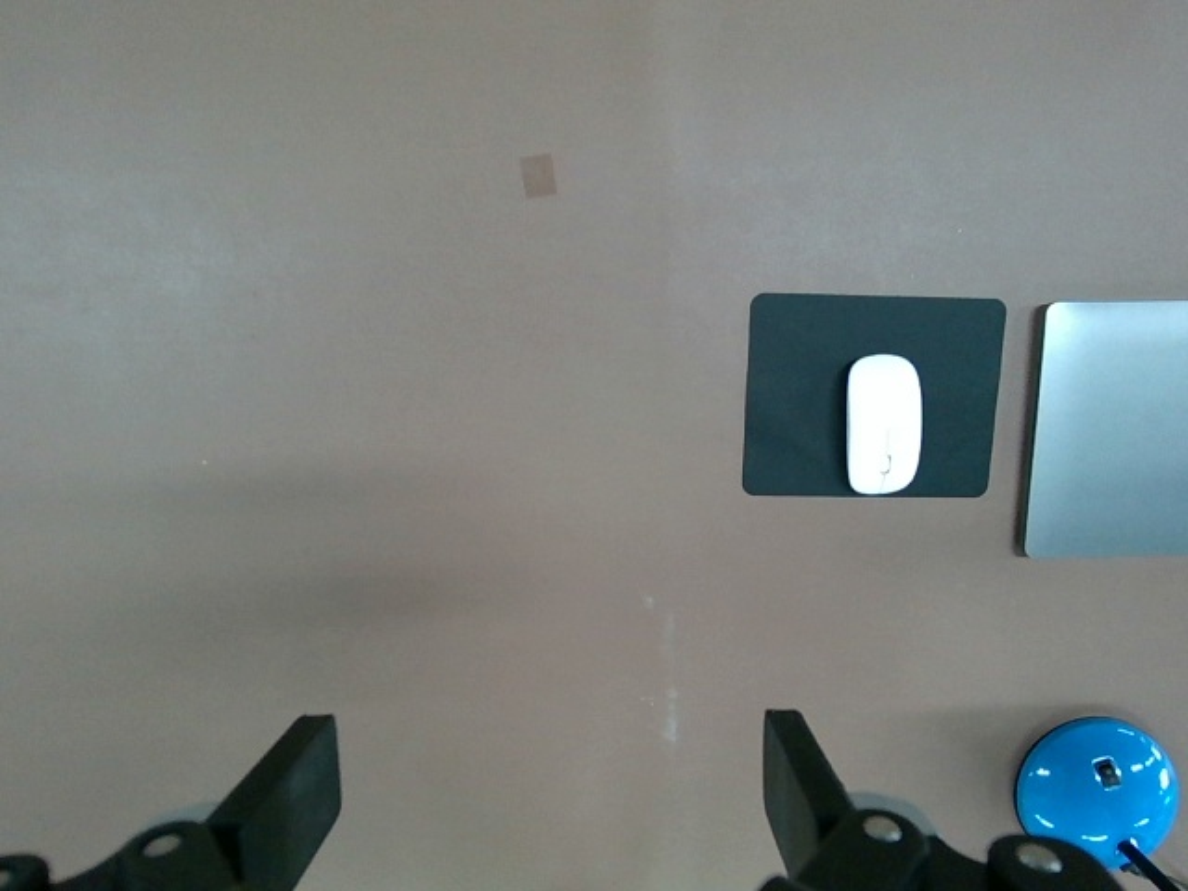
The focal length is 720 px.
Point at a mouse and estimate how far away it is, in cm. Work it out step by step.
Position in the image: (884, 403)
Endpoints: (884, 355), (884, 494)
Size in the image = 494 - 355 = 139 px
Physical size ≈ 11.2 cm
Distance = focal length × physical size / size in the image = 720 × 11.2 / 139 = 58.0 cm
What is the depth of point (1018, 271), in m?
0.57
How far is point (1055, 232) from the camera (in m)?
0.56
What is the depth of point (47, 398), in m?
0.56
